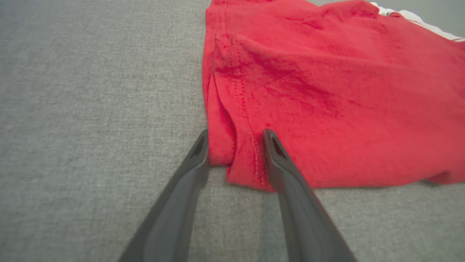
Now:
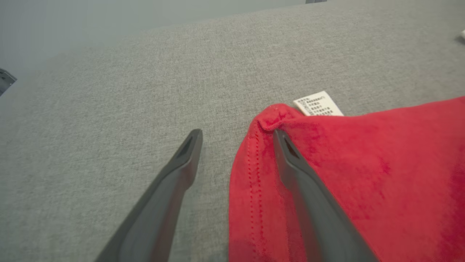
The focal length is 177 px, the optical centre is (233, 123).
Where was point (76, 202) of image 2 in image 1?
[57, 39]
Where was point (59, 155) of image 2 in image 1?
[45, 14]
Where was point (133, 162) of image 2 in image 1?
[112, 25]
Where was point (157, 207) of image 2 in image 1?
on the gripper
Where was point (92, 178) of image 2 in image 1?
[75, 29]
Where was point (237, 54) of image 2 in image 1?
out of view
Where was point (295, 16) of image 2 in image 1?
out of view
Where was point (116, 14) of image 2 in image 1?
out of view
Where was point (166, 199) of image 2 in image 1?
on the gripper
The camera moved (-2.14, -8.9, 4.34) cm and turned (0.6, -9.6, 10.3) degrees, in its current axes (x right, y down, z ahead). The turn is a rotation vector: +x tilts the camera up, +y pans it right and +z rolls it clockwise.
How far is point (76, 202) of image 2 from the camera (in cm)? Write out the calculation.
In image 1: (57, 39)
Lens distortion: too large to triangulate
Estimated depth ≈ 10.6 cm
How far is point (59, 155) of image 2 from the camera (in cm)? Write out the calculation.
In image 1: (45, 14)
Lens distortion: too large to triangulate
Estimated depth ≈ 12.8 cm
